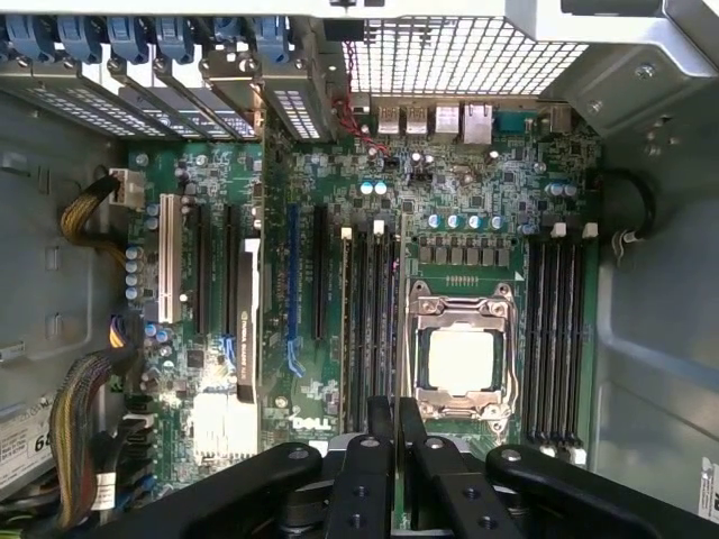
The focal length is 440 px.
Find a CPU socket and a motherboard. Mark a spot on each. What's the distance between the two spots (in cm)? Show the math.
CPU socket: at (463, 337), depth ≈ 29.4 cm
Motherboard: at (308, 280), depth ≈ 30.3 cm
Gap across the image ≈ 11.1 cm
Depth gap = 30.3 − 29.4 = 0.9 cm
Straight-line distance = √(gap across the image² + depth gap²) = √(11.1² + 0.9²) = 11.1 cm
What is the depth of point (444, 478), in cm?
9.0
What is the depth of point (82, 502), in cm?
24.0
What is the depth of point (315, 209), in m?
0.29
